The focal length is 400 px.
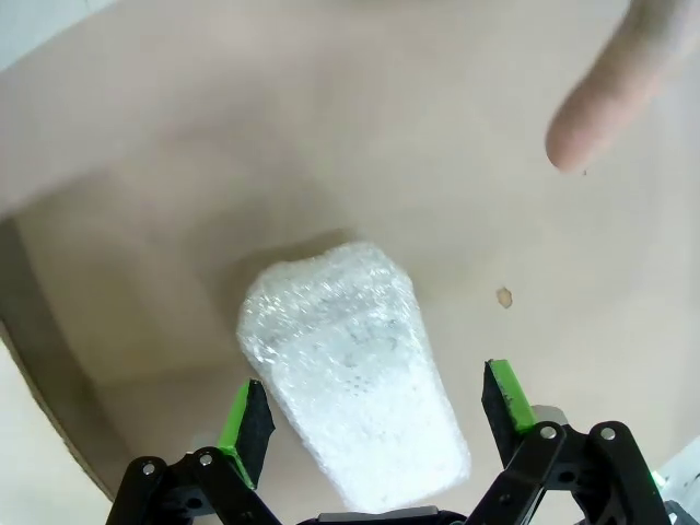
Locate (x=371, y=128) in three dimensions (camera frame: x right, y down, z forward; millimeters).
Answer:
(11, -73, 198)

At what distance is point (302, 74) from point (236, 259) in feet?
0.341

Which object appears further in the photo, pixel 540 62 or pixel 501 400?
pixel 540 62

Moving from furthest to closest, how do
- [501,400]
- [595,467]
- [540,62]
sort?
[540,62] → [501,400] → [595,467]

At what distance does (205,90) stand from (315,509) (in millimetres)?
300

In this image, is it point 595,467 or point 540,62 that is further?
point 540,62

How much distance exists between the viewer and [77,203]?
186 millimetres

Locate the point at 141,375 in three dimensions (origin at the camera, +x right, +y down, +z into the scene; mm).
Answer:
(-131, 68, 220)

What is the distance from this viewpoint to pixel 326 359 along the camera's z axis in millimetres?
175

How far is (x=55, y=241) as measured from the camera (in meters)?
0.189

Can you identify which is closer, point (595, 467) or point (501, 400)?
point (595, 467)

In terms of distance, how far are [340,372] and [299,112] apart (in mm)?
130

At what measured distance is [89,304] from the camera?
202 mm

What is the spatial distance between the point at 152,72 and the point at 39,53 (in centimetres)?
8.4

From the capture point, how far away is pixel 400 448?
197 millimetres

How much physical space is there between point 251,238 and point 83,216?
101 millimetres

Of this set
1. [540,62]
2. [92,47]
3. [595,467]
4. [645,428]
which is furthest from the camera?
[645,428]

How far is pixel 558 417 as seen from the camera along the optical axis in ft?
0.323

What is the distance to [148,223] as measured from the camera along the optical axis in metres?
0.195

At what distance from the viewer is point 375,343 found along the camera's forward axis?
176 mm

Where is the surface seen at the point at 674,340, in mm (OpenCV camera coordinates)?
(310, 70, 281)

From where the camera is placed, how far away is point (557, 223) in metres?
0.228

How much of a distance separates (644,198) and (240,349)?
300 mm
